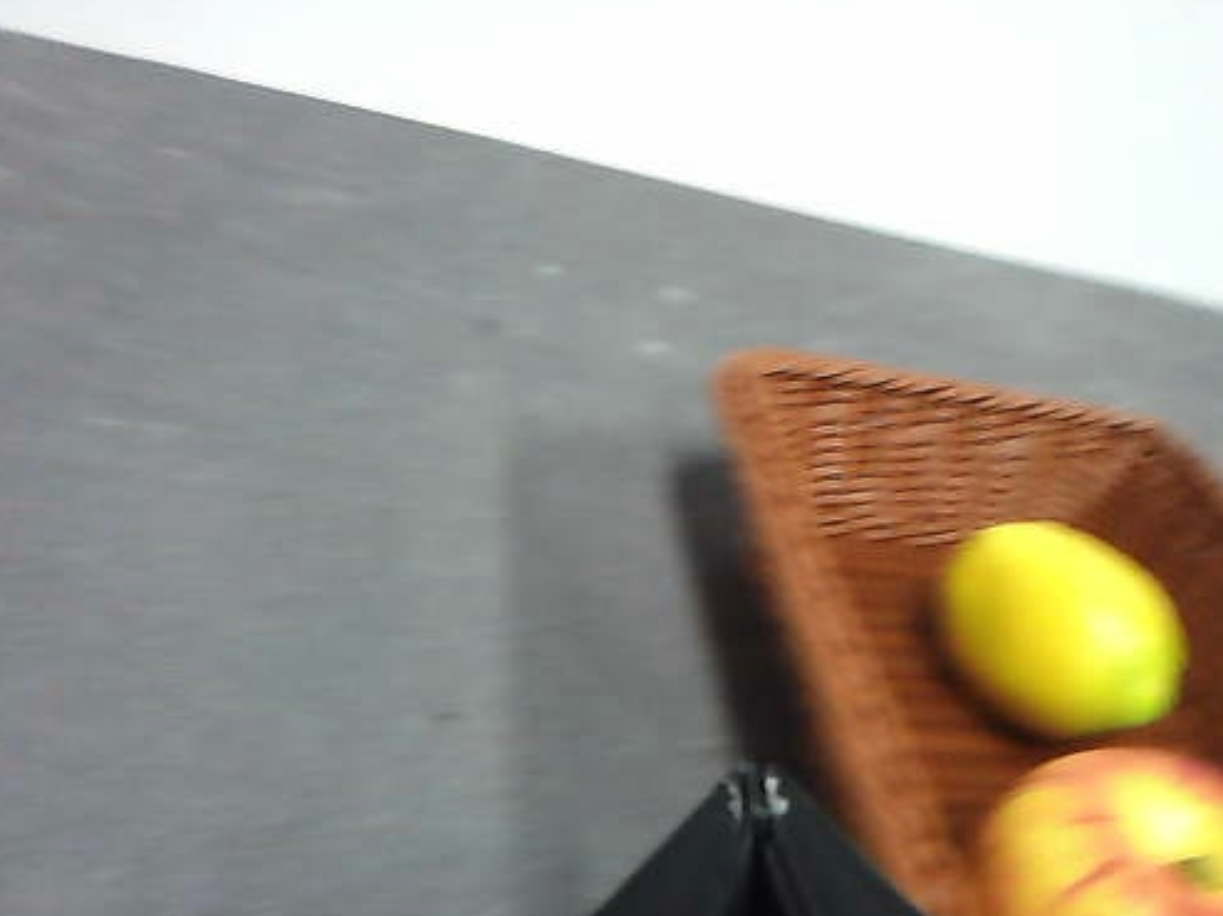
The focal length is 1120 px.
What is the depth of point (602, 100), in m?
0.698
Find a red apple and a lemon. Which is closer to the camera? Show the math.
Red apple: at (1159, 887), depth ~ 20.9 cm
Lemon: at (1060, 627), depth ~ 31.0 cm
Compare the depths: 20.9 < 31.0
Answer: red apple
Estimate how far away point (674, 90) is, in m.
0.704
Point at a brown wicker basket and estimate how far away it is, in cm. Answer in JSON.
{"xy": [872, 464], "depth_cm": 40.7}
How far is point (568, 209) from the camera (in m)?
0.631
